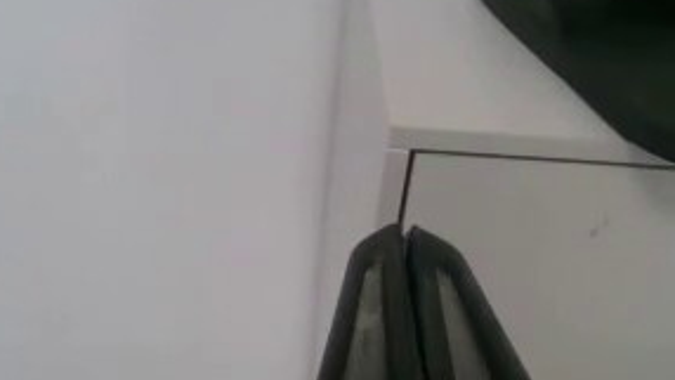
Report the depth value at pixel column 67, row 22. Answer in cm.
Roughly 58.6 cm from the viewpoint.
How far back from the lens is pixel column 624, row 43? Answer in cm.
35.0 cm.
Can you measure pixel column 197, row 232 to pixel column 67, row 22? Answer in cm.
That's roughly 20.3 cm.
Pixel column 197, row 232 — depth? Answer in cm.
It's roughly 68.5 cm from the lens.
